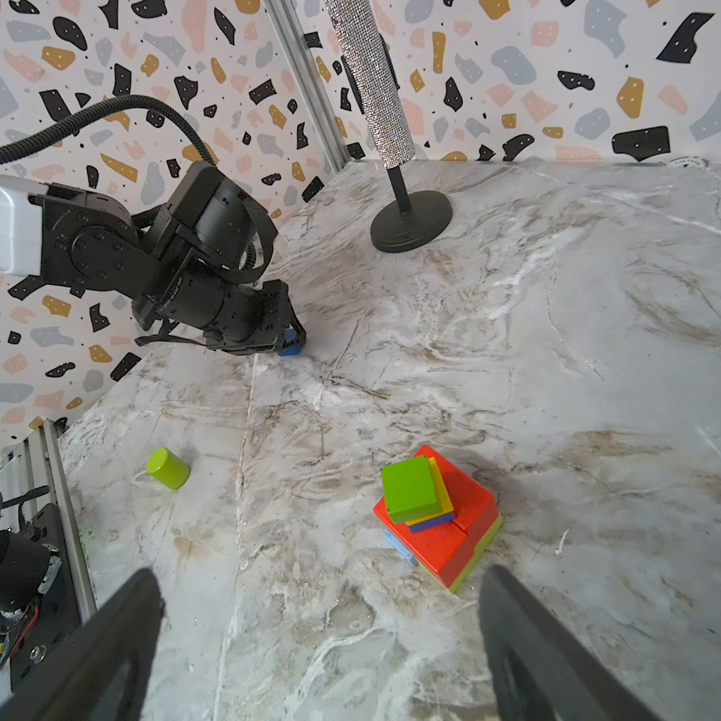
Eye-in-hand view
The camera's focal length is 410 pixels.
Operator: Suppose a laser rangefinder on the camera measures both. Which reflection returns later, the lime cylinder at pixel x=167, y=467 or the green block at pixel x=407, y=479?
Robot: the lime cylinder
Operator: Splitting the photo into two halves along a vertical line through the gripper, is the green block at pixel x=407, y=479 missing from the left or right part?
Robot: left
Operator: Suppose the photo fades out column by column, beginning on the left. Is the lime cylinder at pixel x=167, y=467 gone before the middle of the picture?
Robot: yes
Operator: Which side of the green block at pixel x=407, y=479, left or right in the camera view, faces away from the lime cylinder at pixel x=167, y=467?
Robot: right
